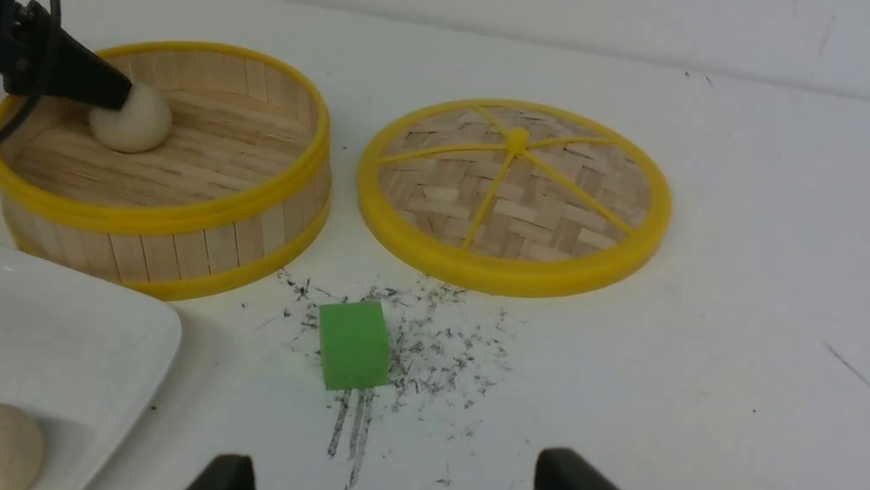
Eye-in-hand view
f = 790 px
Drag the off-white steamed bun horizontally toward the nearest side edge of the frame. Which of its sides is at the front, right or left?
Left.
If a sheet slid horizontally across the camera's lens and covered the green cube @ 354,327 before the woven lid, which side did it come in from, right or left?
Left.
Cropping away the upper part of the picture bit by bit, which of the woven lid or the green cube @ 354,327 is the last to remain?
The green cube.
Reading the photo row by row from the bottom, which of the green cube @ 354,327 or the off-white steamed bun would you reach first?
The green cube.
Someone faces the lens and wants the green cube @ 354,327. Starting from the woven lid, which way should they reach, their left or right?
Right.
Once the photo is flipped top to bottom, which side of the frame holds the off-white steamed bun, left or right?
Left.
